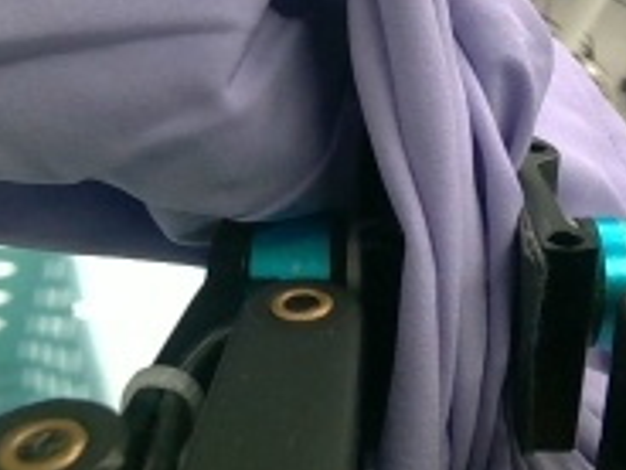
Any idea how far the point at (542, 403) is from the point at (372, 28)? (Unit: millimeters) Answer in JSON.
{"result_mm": 49}
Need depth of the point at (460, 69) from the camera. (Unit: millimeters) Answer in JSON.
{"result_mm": 97}
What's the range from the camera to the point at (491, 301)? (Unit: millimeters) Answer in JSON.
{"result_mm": 91}
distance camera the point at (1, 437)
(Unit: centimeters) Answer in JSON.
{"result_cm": 6.6}
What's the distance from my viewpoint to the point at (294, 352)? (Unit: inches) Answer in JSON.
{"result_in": 2.8}
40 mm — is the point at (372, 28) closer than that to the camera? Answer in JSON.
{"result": false}
